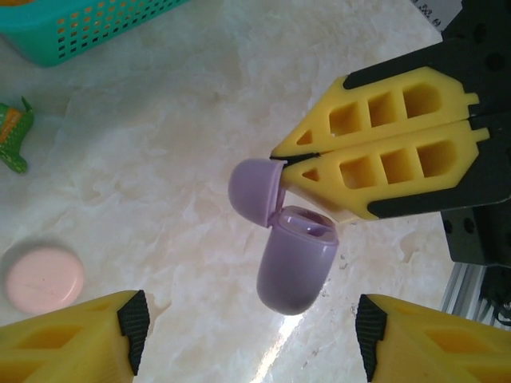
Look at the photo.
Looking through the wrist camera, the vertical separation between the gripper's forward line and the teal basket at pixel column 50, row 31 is 7.9 centimeters up.
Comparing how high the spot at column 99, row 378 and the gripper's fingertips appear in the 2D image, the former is lower.
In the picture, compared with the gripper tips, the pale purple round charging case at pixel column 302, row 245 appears higher.
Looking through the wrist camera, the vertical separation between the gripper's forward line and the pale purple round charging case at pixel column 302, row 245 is 2.1 centimeters up.
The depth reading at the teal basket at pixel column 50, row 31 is 21.4 centimeters.
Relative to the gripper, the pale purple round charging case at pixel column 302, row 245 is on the right.
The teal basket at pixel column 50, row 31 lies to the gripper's left.
